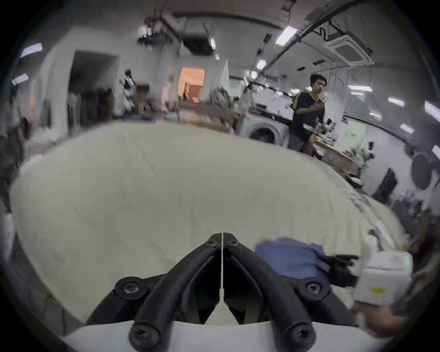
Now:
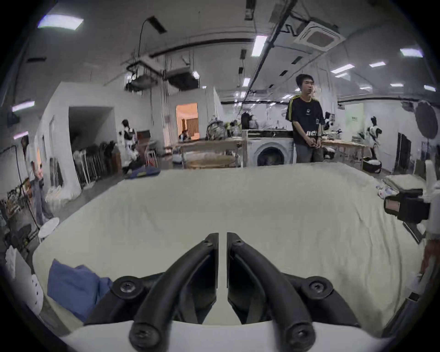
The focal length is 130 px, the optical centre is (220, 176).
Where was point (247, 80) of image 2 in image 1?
[263, 63]
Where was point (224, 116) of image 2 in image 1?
[228, 89]
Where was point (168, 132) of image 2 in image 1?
[168, 90]
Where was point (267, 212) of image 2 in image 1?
[252, 171]
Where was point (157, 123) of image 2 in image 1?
[160, 80]
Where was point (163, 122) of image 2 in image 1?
[166, 80]
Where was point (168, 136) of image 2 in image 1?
[167, 95]
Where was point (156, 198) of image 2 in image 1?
[149, 139]
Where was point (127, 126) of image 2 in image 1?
[129, 76]
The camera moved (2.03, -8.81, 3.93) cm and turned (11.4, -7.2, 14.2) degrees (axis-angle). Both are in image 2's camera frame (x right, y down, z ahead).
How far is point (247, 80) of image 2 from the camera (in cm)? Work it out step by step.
In image 1: (263, 63)
Lens distortion: too large to triangulate
Depth ≈ 551.7 cm
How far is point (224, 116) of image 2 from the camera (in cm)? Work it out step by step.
In image 1: (228, 89)
Lens distortion: too large to triangulate
Depth ≈ 773.7 cm
